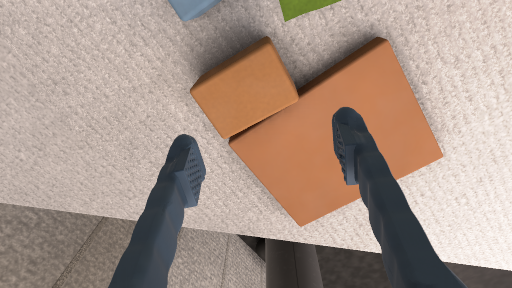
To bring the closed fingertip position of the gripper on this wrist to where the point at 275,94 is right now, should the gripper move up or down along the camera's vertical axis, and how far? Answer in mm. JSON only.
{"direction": "up", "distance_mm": 53}

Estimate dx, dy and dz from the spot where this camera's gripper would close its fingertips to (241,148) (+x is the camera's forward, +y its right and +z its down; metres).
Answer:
(0.181, -0.025, 0.005)

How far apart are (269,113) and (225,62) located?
7.9cm

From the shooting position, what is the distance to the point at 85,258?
2.458ft

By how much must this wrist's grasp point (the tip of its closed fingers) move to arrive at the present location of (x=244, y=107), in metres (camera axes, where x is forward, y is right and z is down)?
(0.122, -0.019, -0.040)

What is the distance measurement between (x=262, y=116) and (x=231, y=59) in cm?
7.3

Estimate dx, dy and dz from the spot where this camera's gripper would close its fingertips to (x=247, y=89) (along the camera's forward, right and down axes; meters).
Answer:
(0.113, -0.015, -0.058)

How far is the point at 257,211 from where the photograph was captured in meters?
0.45

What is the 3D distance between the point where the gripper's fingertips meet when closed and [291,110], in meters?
0.16

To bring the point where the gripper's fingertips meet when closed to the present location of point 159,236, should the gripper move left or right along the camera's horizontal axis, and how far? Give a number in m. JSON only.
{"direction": "left", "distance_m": 0.045}

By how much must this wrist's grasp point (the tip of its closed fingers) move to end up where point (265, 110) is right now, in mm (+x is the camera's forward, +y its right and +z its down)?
(123, 4, -37)

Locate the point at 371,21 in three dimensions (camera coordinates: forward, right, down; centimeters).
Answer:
(31.0, 13.0, -13.8)

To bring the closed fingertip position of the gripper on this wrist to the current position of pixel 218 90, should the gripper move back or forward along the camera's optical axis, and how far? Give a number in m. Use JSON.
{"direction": "forward", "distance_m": 0.114}

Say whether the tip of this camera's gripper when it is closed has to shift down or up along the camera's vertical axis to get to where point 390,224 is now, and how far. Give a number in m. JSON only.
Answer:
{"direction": "down", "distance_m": 0.025}

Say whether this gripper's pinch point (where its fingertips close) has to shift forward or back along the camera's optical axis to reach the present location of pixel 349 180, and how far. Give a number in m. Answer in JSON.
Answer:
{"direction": "back", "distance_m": 0.033}

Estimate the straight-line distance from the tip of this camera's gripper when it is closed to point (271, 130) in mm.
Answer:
169

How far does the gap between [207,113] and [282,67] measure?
0.10 meters

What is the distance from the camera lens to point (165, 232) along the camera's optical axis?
0.378 ft

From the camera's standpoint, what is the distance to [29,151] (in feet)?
1.32

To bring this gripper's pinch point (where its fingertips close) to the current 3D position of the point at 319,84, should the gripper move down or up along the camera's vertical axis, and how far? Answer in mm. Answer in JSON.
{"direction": "up", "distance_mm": 69}
